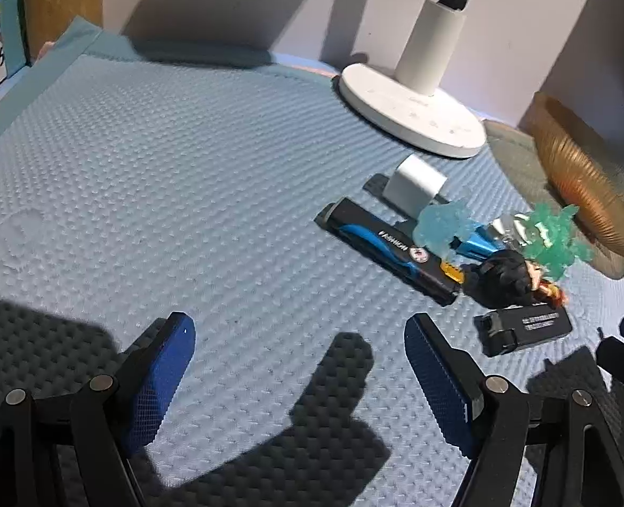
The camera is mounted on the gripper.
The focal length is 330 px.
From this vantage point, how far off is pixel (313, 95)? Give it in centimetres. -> 25.4 cm.
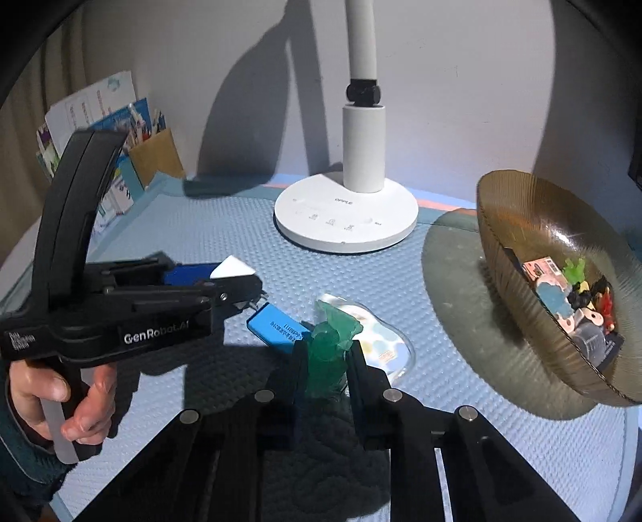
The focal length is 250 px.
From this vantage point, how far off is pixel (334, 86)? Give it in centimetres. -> 24.0 cm.
